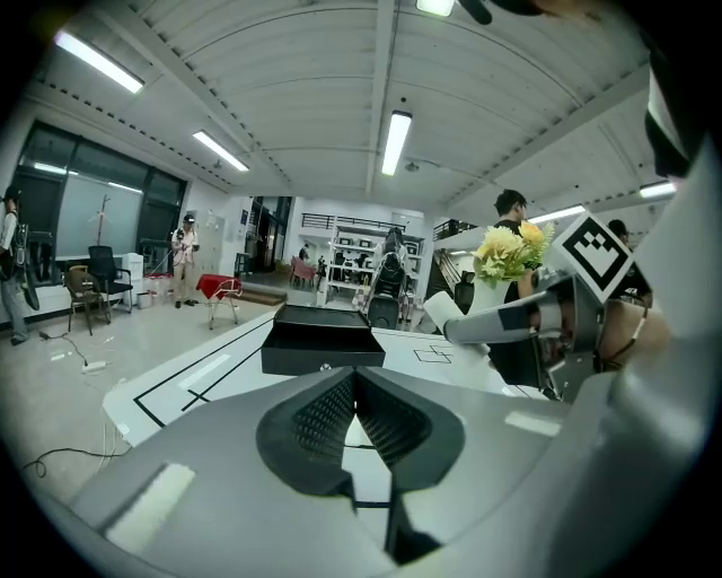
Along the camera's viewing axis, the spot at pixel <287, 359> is 0.29 meters out.
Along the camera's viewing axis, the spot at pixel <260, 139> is 1.99 meters out.
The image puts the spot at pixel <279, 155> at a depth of 2.48 meters.
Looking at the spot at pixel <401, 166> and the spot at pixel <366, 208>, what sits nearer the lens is the spot at pixel <401, 166>.
